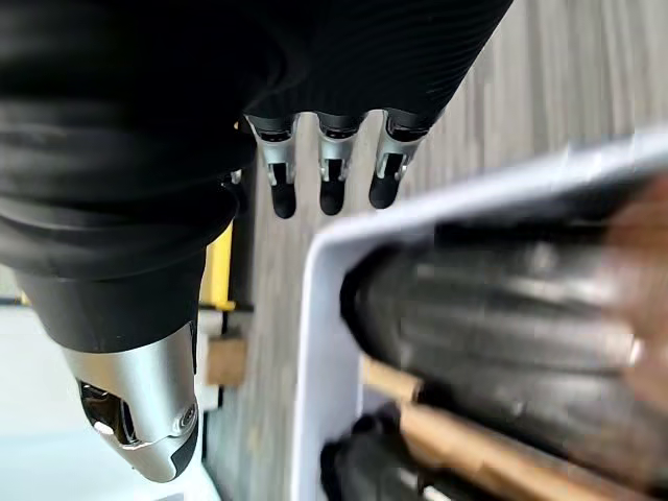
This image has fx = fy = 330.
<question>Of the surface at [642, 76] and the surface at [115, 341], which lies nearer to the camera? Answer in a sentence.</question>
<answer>Pretty sure it's the surface at [115, 341].</answer>
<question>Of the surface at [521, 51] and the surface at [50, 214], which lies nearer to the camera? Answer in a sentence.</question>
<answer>Pretty sure it's the surface at [50, 214].</answer>
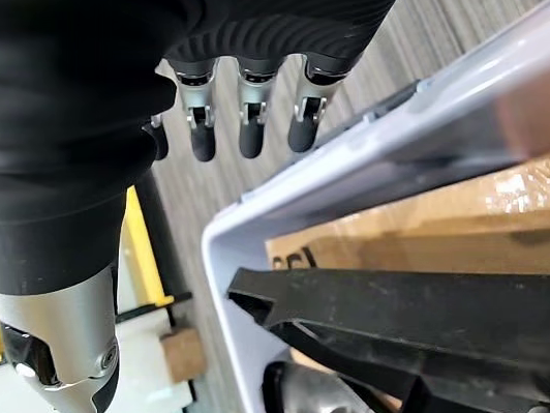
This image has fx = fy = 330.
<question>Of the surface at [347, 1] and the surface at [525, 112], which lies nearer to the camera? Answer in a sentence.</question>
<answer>Pretty sure it's the surface at [347, 1].</answer>
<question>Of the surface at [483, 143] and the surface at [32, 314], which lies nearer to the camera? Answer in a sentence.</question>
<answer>Pretty sure it's the surface at [32, 314].</answer>
